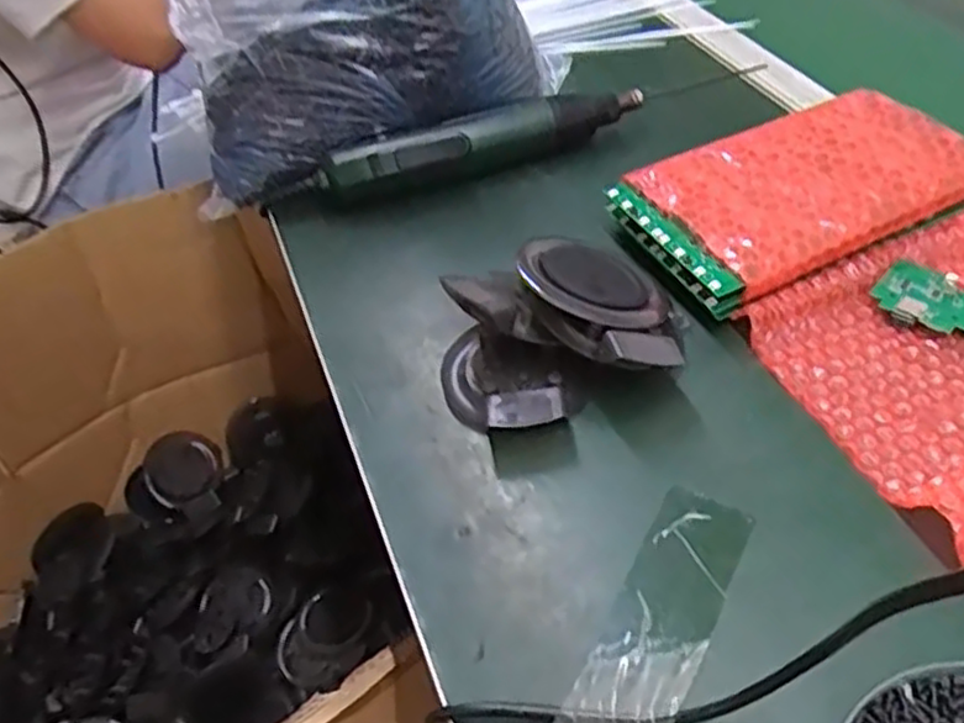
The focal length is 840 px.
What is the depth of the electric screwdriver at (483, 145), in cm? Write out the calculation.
Edge pixels: (285, 192), (644, 93)
Actual size parallel to the image plane ≈ 27.0 cm
Apparent size = √((644 − 285)² + (192 − 93)²) = 372 px
Depth = focal length × actual size ÷ apparent size = 840 × 27.0 ÷ 372 = 61.0 cm
